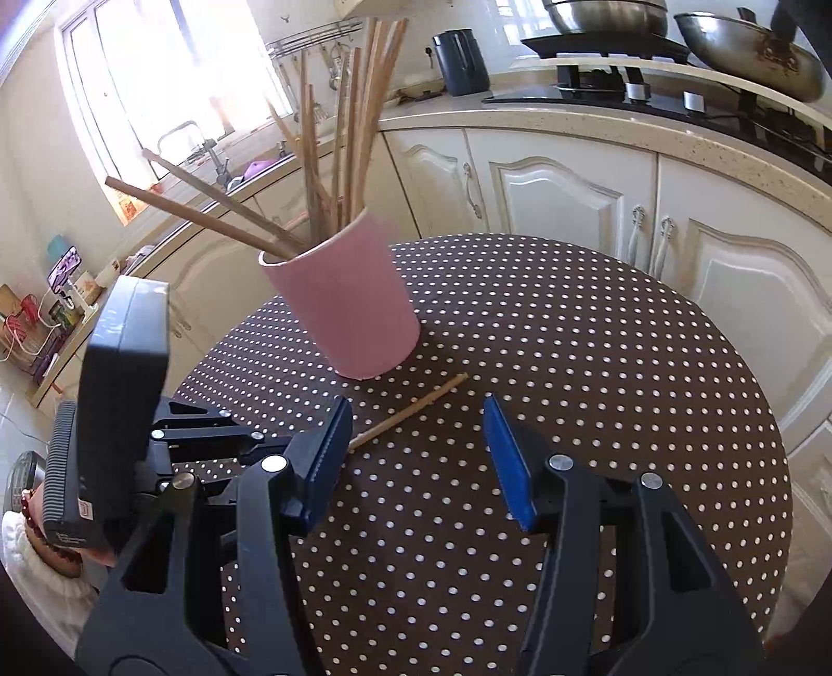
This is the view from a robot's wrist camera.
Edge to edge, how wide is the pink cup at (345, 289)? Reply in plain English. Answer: Around 75 millimeters, I'd say.
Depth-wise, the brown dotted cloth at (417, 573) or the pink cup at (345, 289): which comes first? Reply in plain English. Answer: Looks like the brown dotted cloth.
